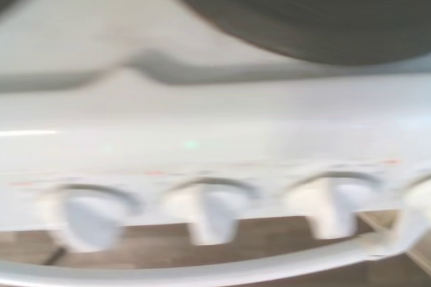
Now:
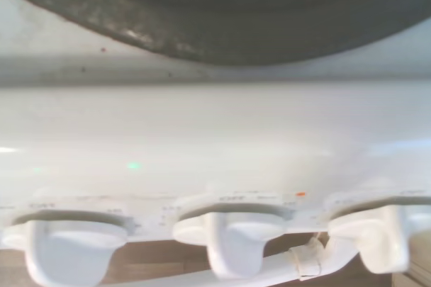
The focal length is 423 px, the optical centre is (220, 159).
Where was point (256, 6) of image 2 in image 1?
[367, 27]
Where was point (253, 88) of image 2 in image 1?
[366, 80]
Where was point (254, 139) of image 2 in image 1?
[367, 114]
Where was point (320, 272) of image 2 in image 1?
[388, 252]
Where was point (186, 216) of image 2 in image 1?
[301, 183]
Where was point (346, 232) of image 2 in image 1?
[421, 198]
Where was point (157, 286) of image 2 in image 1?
[251, 265]
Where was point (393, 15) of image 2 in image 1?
out of view
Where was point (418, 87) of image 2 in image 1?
out of view
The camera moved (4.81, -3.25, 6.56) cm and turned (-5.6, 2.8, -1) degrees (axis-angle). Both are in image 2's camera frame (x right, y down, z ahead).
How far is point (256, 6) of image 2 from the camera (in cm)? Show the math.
Match in image 1: (367, 27)
Lens distortion: small
Without the rotation = (367, 27) rotated by (5.6, -2.8, 1) degrees = (352, -15)
Shift in x = 352 − 256 = 96 px
Pixels from centre = 352 − 220 = 132 px
Depth = (focal length × move right − pixels from centre × move ahead) ÷ shift = (423 × 4.81 − 132 × 6.56) ÷ 96 = (2034.63 − 865.92) ÷ 96 = 1168.71 ÷ 96 = 12.2 cm
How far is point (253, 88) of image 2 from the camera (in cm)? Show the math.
Match in image 1: (366, 80)
Lens distortion: small
Without the rotation = (366, 80) rotated by (5.6, -2.8, 1) degrees = (348, 40)
Shift in x = 348 − 253 = 95 px
Pixels from centre = 348 − 220 = 128 px
Depth = (focal length × move right − pixels from centre × move ahead) ÷ shift = (423 × 4.81 − 128 × 6.56) ÷ 95 = (2034.63 − 839.68) ÷ 95 = 1194.95 ÷ 95 = 12.6 cm
